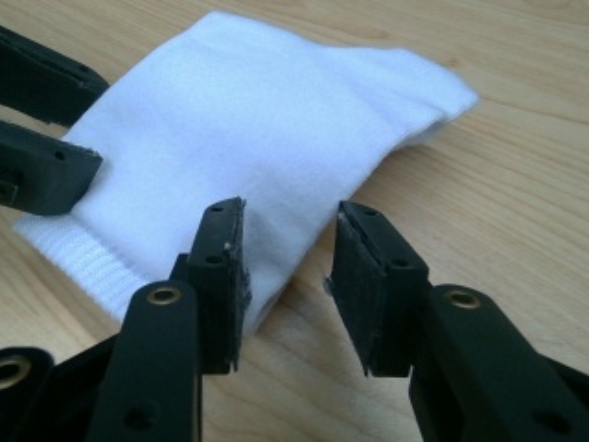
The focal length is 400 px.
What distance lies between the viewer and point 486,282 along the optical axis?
0.13 m

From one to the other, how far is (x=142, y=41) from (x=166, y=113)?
0.311 feet

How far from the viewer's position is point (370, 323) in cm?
7.4

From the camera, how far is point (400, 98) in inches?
4.20

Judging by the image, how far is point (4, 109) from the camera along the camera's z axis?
15.9 cm

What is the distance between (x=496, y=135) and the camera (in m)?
0.16

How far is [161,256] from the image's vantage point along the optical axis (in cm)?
9.6

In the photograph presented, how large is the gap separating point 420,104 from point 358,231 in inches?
1.79

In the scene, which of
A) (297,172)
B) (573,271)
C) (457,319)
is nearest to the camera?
(457,319)

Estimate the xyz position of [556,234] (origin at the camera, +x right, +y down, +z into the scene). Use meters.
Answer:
(0.084, 0.004, 0.136)

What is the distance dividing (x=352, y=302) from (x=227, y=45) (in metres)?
0.08

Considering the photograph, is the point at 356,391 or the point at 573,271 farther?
the point at 573,271

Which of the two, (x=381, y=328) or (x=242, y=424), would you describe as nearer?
(x=381, y=328)

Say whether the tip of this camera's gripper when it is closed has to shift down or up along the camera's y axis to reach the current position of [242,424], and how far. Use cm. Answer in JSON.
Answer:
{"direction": "down", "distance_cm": 4.7}

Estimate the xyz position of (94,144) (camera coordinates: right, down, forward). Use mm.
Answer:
(-59, -23, 113)

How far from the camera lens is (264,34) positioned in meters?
0.12

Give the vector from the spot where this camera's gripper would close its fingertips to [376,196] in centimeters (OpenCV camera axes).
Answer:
(3.0, -1.5, 2.9)

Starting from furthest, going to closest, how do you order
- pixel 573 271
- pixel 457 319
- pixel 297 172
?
pixel 573 271 → pixel 297 172 → pixel 457 319

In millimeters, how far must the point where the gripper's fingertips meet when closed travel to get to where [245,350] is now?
33

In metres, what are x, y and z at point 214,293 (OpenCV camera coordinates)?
(-0.014, 0.012, 0.068)

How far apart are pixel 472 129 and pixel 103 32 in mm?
173

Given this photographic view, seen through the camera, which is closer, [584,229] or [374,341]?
[374,341]

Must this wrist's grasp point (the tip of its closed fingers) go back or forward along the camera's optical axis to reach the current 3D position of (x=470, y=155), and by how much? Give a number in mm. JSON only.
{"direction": "forward", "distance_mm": 40}

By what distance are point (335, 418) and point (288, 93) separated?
0.09 metres

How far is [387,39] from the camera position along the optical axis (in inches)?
7.30

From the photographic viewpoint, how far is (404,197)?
14.2 centimetres

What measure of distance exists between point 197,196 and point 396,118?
5.3 cm
